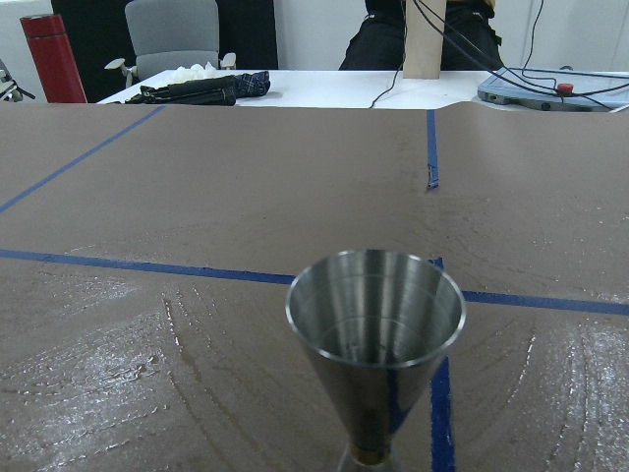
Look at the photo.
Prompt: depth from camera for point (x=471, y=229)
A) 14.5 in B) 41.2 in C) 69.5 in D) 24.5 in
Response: A

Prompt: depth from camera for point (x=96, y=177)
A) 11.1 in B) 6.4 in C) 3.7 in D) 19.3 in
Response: D

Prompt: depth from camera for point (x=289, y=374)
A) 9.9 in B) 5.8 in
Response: A

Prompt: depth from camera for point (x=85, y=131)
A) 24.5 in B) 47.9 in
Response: A

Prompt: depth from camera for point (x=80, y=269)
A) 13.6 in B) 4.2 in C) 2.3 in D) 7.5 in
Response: A

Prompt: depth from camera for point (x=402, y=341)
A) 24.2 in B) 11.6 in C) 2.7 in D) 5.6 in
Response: D

